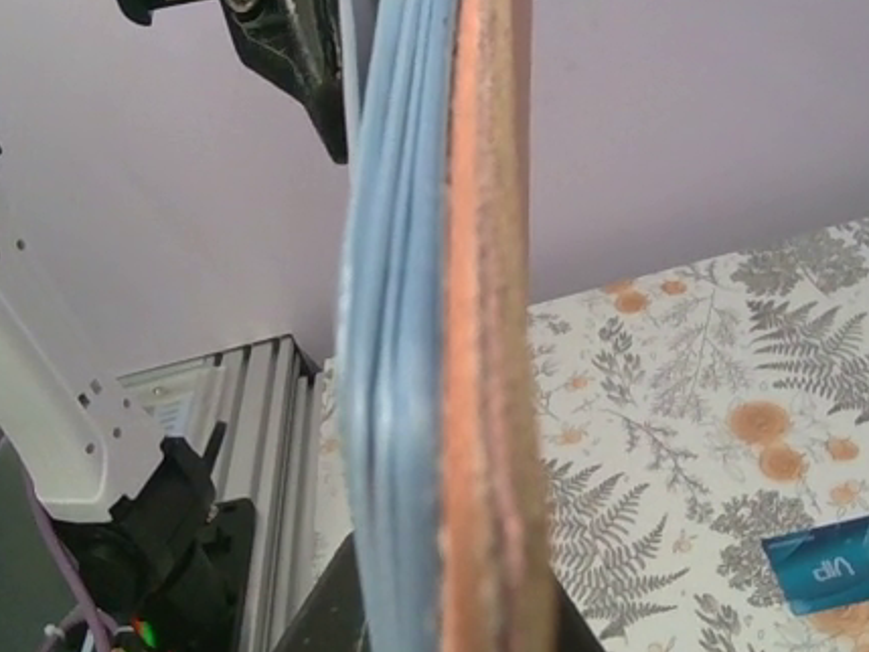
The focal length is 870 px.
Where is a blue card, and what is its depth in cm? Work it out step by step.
Location: (847, 561)
Endpoints: (845, 522), (862, 601)
Apparent size = √((862 − 845)² + (601 − 522)²) = 81 px
True size ≈ 4.8 cm
Depth = focal length × true size / apparent size = 870 × 4.8 / 81 = 51.6 cm
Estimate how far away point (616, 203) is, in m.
0.785
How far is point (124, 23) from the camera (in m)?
0.679
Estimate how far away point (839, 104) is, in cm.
74.7
